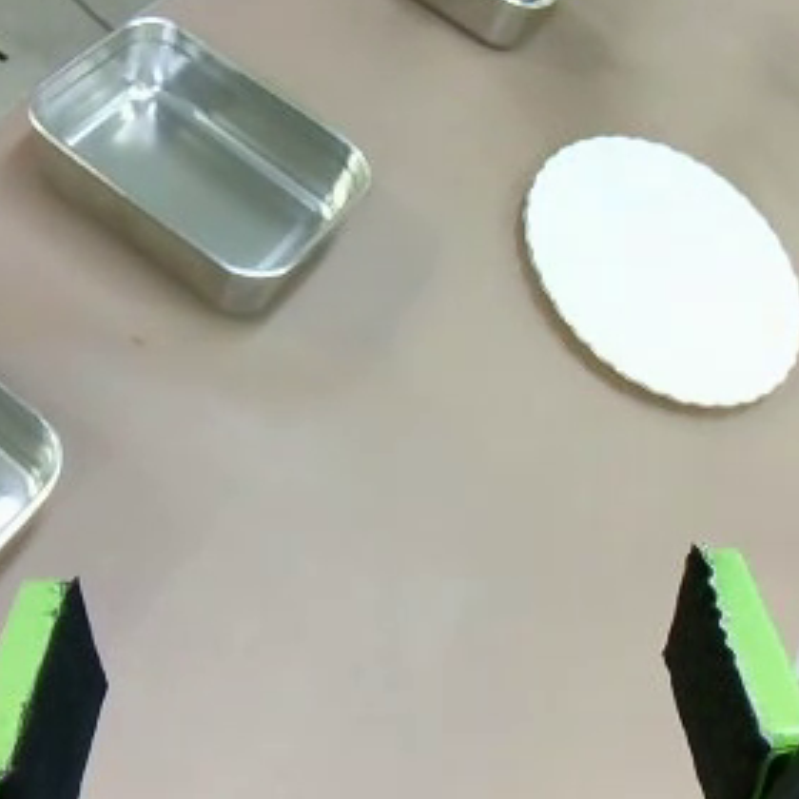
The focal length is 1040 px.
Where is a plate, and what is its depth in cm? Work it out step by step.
Location: (663, 266)
Edge pixels: (552, 157), (778, 383)
Size in the image = sqrt((778 - 552)**2 + (383 - 157)**2) = 320 px
Real size ~ 22.7 cm
Depth = focal length * real size / size in the image = 1040 * 22.7 / 320 = 73.8 cm
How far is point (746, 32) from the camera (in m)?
0.927
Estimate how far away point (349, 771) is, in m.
0.471
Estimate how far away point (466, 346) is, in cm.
62.9
